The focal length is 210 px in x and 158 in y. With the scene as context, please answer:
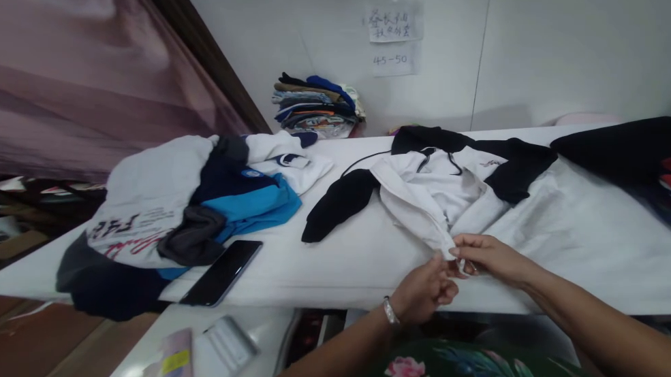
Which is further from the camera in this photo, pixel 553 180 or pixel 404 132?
pixel 404 132

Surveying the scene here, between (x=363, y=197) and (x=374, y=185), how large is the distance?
0.179 feet

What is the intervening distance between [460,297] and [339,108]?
1219mm

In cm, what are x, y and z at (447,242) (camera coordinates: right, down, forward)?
(17.9, 11.8, 32.1)

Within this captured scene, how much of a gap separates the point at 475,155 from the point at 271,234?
0.673 meters

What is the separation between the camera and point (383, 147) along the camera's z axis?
33.84 inches

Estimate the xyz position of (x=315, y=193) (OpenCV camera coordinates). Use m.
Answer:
(-0.056, 0.017, 0.696)

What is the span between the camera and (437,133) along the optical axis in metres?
0.792

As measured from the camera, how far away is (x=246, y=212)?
0.619 m

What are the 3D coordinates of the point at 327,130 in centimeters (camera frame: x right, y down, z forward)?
(-4.6, -44.4, 124.6)

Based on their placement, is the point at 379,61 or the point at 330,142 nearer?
the point at 330,142

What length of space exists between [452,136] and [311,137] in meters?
0.637

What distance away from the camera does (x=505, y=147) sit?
22.81 inches

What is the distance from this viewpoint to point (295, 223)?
61.6cm

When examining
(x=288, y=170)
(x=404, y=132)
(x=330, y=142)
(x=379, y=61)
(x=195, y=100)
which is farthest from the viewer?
(x=195, y=100)

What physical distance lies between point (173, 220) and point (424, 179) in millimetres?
627

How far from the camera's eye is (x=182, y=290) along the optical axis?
0.544 metres

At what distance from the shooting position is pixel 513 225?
1.204 ft

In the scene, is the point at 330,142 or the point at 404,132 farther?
the point at 330,142

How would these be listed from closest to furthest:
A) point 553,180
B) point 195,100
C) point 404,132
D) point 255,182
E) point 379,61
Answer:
point 553,180, point 255,182, point 404,132, point 379,61, point 195,100

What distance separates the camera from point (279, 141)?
799 millimetres

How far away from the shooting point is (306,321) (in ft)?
2.168

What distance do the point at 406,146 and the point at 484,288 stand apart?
25.17 inches
